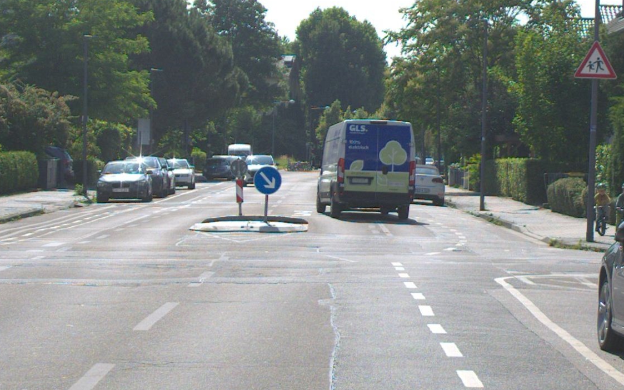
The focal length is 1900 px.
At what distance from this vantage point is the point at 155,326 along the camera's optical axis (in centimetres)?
1648

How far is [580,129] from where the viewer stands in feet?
217

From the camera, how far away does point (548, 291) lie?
22.1 metres

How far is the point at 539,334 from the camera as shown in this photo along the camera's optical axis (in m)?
16.5

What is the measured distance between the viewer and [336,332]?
52.9ft

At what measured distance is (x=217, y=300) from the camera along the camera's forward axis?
19.5 metres

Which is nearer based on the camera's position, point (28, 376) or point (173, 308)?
point (28, 376)

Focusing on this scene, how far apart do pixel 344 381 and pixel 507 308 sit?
671 centimetres

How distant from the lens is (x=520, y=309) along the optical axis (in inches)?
765

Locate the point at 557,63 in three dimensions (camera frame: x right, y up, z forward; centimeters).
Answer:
(832, 444, 6449)

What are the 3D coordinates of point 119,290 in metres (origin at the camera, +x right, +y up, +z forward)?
(-2.13, -1.06, 21.18)

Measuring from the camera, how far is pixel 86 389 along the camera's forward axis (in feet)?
39.4

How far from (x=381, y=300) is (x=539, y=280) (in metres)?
5.14

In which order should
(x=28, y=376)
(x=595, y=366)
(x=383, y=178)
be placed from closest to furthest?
(x=28, y=376)
(x=595, y=366)
(x=383, y=178)

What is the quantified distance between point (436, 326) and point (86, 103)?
63.3m

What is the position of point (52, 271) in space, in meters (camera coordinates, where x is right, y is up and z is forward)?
(-3.30, -0.97, 24.28)

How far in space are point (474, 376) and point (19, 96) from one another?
64548 millimetres

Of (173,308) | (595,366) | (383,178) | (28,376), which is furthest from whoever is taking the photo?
(383,178)

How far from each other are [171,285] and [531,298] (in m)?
4.22

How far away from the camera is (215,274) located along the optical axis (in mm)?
24069

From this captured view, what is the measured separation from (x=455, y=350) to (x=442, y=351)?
0.38 feet
